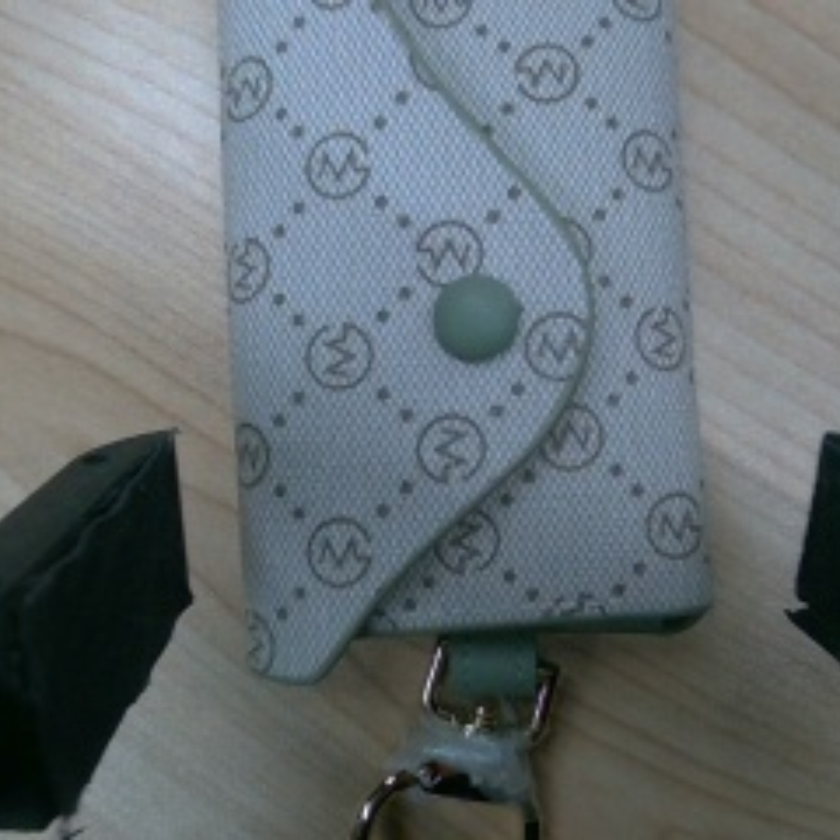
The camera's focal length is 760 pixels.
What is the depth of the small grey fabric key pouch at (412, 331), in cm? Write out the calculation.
True size ≈ 6.0 cm
Edge pixels: (233, 343), (687, 314)
Apparent size = √((687 - 233)² + (343 - 314)²) = 455 px
Distance = focal length × true size / apparent size = 760 × 6.0 / 455 = 10.0 cm
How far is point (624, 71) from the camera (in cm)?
10.2
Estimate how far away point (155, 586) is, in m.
0.084
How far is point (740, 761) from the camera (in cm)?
11.5
